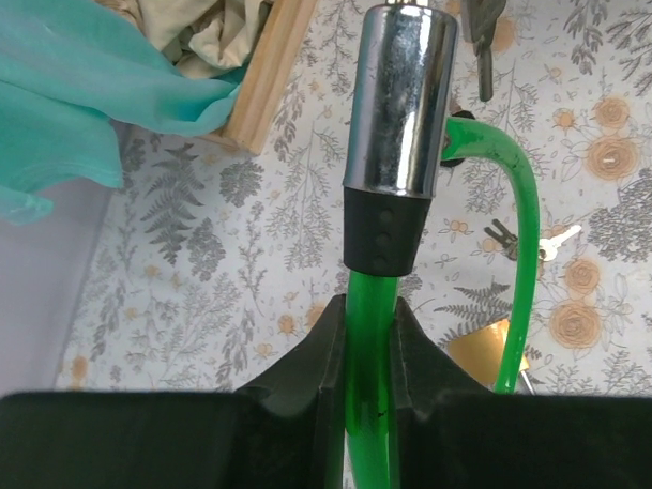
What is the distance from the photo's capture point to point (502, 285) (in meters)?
0.393

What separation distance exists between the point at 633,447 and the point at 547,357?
382 mm

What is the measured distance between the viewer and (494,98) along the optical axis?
42.9cm

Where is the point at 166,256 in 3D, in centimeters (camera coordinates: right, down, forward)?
(-19.3, 1.4, 58.7)

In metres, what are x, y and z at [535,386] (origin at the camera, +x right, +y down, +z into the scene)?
(0.175, 0.119, 0.365)

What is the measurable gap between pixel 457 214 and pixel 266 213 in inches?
8.55

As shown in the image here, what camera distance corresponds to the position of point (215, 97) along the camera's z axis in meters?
0.502

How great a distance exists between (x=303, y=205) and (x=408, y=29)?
1.380ft

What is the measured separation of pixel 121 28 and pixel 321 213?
24.8 centimetres

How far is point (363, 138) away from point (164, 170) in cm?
56.7

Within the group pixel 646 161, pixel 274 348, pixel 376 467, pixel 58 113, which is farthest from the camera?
pixel 274 348

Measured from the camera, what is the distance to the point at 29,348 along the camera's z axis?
0.620m

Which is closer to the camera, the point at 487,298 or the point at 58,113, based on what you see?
the point at 58,113

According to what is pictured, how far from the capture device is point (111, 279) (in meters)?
0.624

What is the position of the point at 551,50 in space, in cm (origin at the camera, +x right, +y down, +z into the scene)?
(21.2, -18.3, 41.0)

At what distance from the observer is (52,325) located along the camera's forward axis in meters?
0.640

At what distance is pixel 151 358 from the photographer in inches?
22.28

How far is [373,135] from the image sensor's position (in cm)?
9.5

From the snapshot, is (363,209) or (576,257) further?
(576,257)

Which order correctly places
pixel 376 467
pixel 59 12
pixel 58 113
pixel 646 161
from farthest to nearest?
pixel 59 12 > pixel 646 161 > pixel 58 113 > pixel 376 467

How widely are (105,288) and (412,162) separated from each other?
614mm

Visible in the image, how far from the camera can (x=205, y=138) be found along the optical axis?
55.5 cm

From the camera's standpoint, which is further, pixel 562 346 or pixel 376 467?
pixel 562 346
